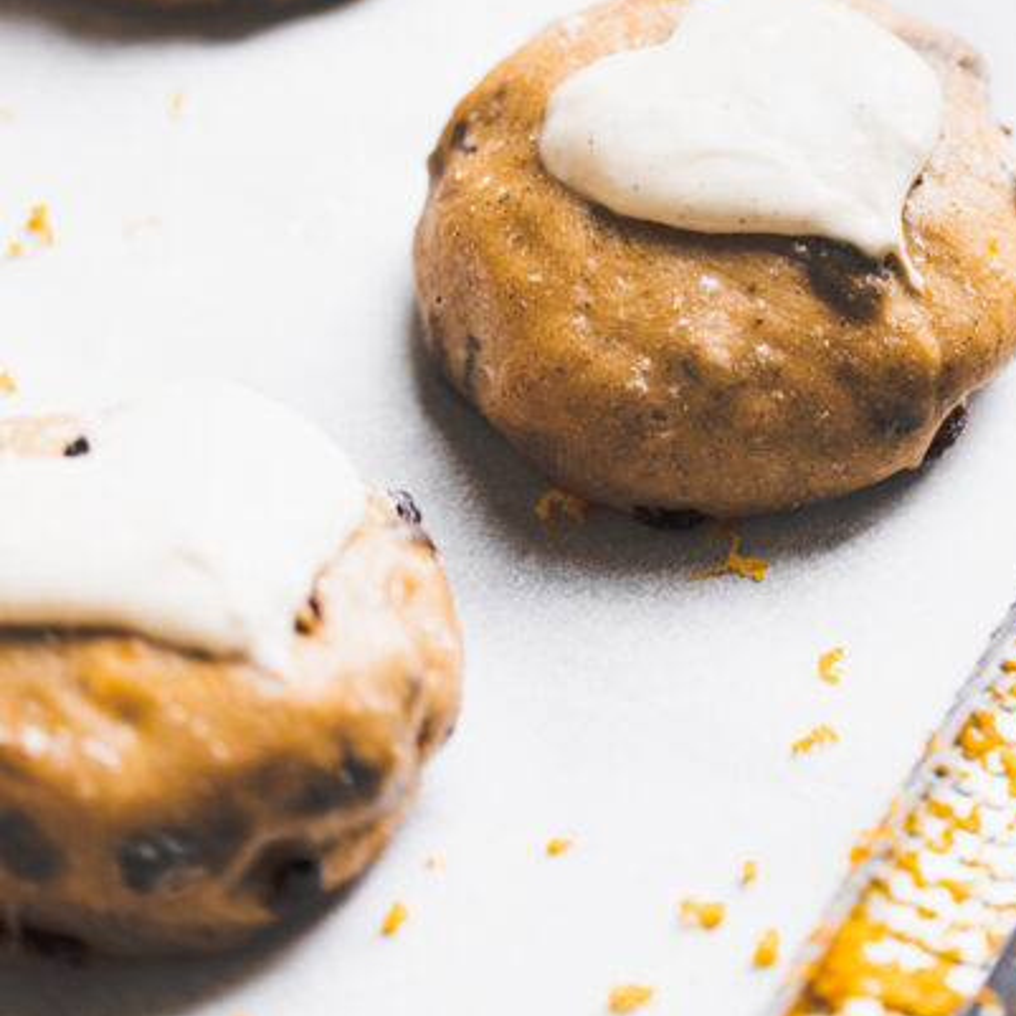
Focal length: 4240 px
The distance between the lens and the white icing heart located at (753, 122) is 24 in.
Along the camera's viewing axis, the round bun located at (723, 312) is 23 in out.
